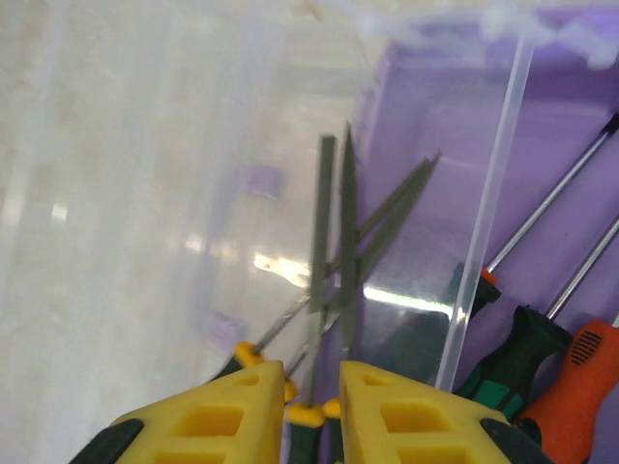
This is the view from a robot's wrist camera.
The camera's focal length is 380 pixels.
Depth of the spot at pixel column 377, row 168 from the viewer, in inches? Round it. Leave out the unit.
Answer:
6
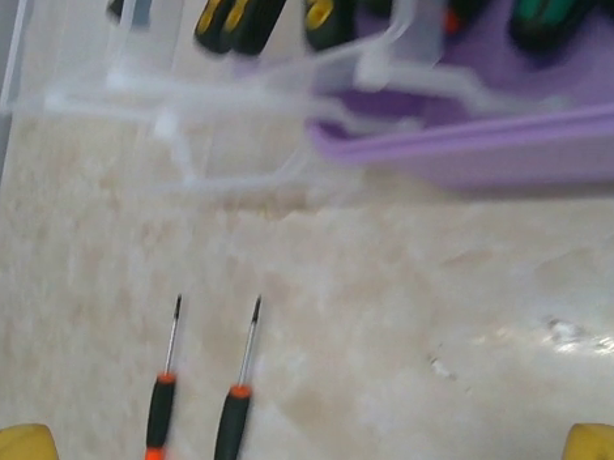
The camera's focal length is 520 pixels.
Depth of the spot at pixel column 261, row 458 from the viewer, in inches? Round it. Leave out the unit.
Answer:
10
